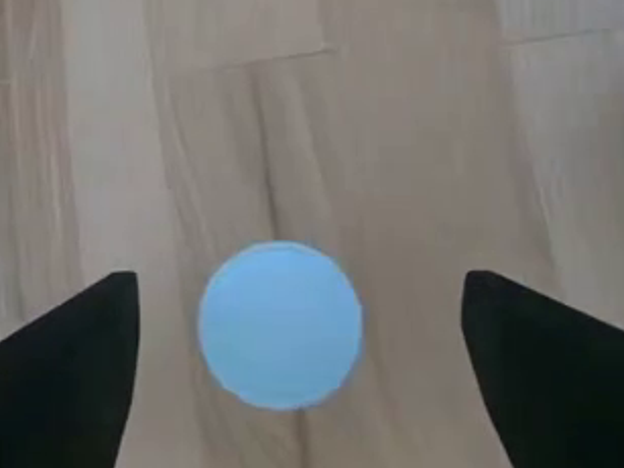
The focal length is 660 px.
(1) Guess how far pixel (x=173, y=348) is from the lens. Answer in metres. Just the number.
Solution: 0.158
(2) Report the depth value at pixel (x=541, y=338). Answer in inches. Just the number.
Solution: 3.4
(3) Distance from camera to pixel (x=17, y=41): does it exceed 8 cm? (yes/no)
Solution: Yes
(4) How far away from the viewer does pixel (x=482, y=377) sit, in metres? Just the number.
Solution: 0.105
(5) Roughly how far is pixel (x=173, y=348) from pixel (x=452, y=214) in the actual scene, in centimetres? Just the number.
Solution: 7.5
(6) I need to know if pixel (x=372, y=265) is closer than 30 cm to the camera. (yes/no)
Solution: Yes
